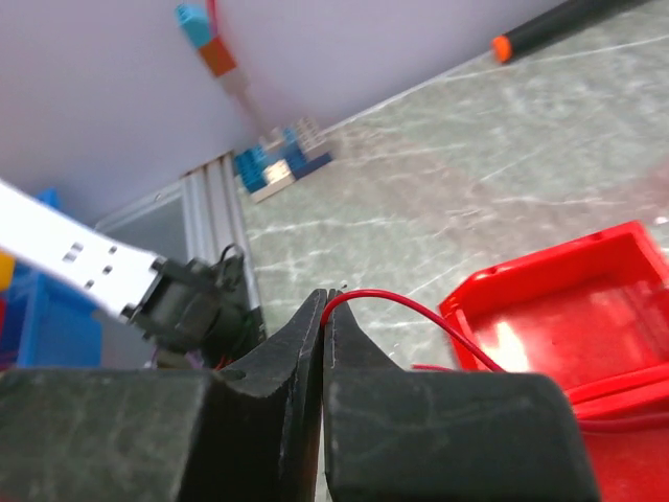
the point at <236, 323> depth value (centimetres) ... 46.8
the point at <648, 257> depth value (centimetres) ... 32.2
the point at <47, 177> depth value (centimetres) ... 58.2
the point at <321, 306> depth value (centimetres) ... 12.4
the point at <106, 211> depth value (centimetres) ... 66.6
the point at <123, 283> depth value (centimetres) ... 35.7
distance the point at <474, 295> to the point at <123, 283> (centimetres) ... 31.3
